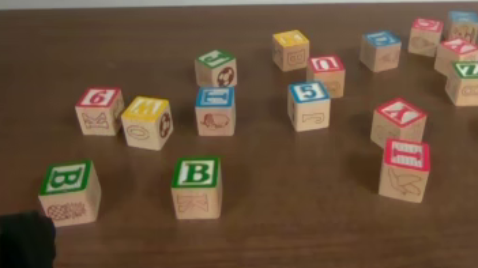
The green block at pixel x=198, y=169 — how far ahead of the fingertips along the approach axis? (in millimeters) Approximately 173 mm
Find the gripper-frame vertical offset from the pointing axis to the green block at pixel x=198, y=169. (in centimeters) 11.8 cm down
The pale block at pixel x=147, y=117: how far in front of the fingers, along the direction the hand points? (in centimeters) Approximately 23.2 cm
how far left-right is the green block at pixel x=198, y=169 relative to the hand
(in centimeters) 4.9 cm to the left
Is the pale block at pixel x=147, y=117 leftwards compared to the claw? Yes
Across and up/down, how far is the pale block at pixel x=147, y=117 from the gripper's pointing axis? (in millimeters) 98 mm to the left and 113 mm down
